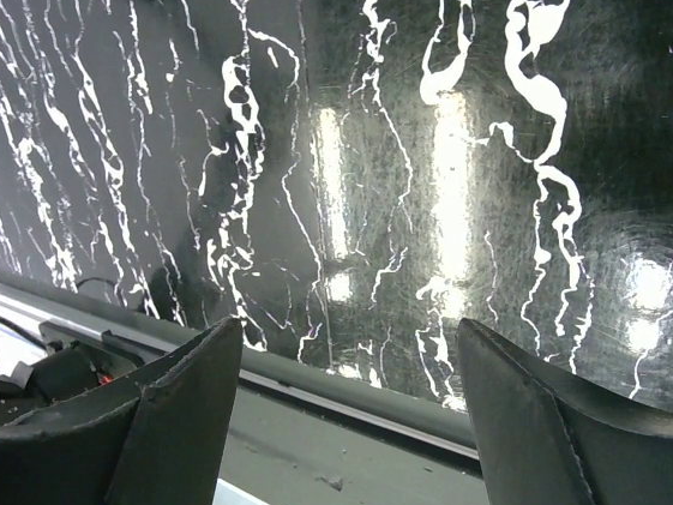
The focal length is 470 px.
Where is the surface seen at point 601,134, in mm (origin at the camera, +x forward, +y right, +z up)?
(185, 106, 47)

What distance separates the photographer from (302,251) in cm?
29.8

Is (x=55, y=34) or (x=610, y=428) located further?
(x=55, y=34)

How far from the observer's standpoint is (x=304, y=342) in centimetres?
32.5

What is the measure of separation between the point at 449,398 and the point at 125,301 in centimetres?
32.2

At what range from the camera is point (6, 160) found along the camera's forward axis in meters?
0.491

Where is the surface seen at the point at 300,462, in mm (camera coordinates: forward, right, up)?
(368, -29, -167)

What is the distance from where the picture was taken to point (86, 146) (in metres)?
0.400

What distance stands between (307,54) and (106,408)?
0.712 feet

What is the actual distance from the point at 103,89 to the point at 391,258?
10.27 inches

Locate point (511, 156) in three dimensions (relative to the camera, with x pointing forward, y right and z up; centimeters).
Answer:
(20.8, 7.8, 4.3)

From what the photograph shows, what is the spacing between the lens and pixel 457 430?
0.910 ft

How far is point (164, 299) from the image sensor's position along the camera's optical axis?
408mm

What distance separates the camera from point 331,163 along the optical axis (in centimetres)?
26.4

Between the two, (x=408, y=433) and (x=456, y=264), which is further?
(x=408, y=433)

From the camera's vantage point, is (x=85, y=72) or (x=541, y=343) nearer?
(x=541, y=343)

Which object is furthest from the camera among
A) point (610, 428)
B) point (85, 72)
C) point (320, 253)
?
point (85, 72)

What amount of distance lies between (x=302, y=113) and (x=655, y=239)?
0.599 ft

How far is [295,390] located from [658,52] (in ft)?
0.971

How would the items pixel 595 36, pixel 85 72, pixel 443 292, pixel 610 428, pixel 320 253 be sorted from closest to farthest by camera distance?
1. pixel 610 428
2. pixel 595 36
3. pixel 443 292
4. pixel 320 253
5. pixel 85 72

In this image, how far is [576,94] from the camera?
0.610 ft

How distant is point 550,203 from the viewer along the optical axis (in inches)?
8.04

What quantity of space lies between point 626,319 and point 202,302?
11.61 inches
